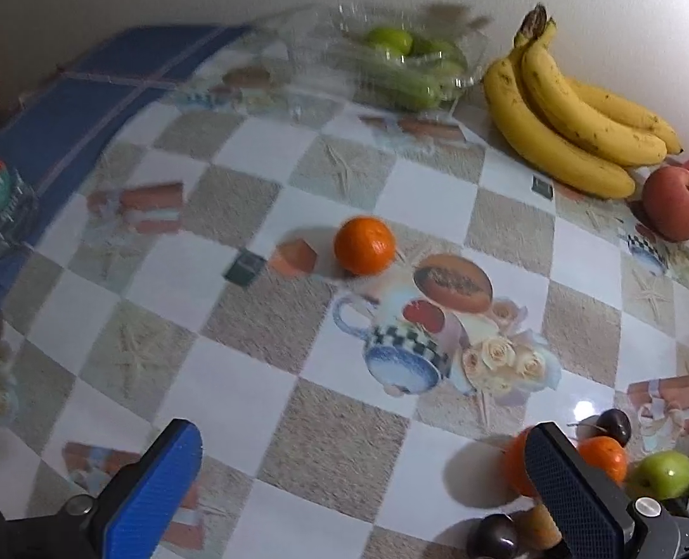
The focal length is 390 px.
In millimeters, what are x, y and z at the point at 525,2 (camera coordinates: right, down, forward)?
(184, -296, 299)

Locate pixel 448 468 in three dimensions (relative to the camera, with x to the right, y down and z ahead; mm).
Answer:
(56, 102, 187)

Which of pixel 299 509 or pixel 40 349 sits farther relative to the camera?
pixel 40 349

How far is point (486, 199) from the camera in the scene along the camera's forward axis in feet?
0.91

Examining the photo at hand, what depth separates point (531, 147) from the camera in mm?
290

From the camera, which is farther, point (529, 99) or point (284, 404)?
point (529, 99)

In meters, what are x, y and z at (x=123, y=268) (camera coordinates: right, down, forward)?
(-0.154, -0.010, 0.241)

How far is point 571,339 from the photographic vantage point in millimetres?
226

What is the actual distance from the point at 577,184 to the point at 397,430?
256mm

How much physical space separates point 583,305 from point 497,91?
7.59 inches

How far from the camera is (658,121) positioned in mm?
265

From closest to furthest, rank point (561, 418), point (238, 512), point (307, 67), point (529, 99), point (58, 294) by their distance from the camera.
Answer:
point (238, 512)
point (561, 418)
point (58, 294)
point (529, 99)
point (307, 67)

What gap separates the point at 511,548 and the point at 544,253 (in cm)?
19.9

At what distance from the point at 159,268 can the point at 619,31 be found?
1.575ft

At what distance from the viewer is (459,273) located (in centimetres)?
24.7

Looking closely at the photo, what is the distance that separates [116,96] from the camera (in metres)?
0.35

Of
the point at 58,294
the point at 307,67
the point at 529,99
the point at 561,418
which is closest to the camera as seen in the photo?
the point at 561,418

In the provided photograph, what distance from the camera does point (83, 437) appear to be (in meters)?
0.18

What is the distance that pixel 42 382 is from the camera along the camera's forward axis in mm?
197

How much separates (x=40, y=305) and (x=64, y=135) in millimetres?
215

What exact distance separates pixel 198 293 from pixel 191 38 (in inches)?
15.48

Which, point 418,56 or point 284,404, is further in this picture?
point 418,56

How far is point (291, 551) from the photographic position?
162mm
